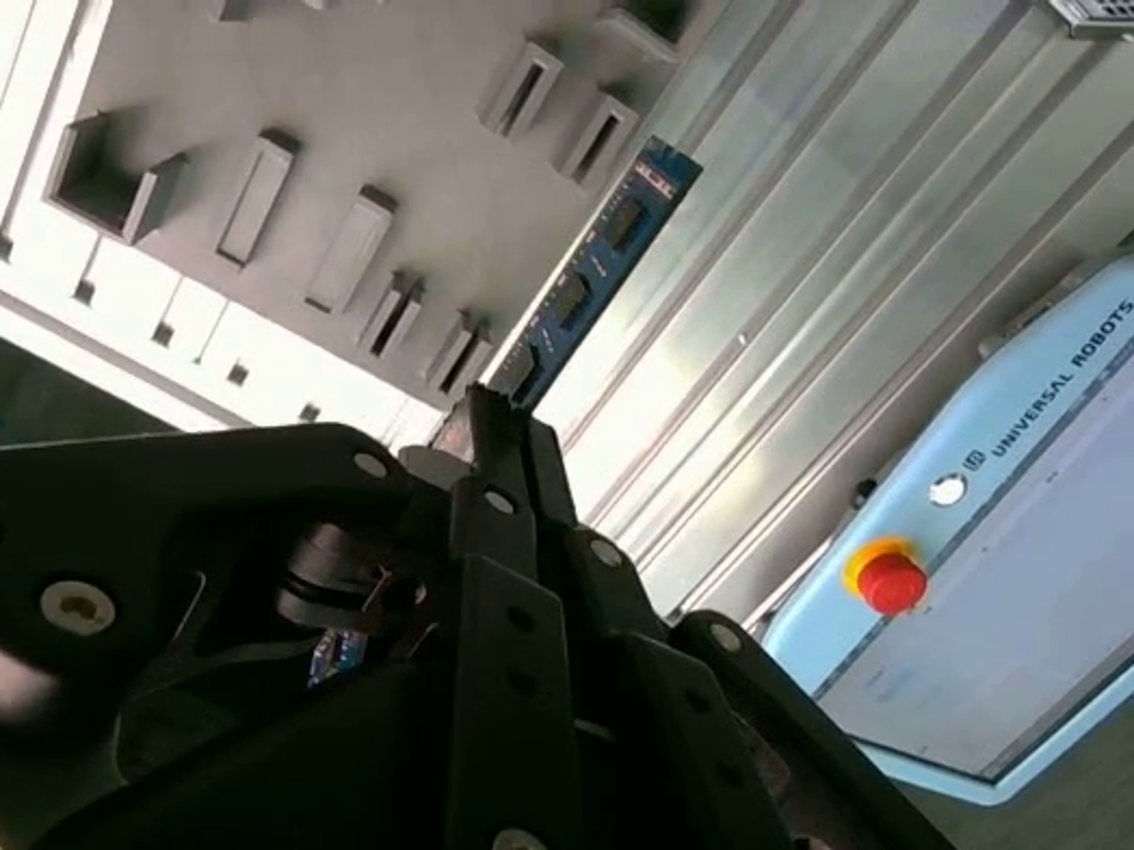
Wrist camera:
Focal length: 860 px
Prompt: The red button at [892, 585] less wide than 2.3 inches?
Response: yes

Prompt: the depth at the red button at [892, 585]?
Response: approx. 15.9 inches

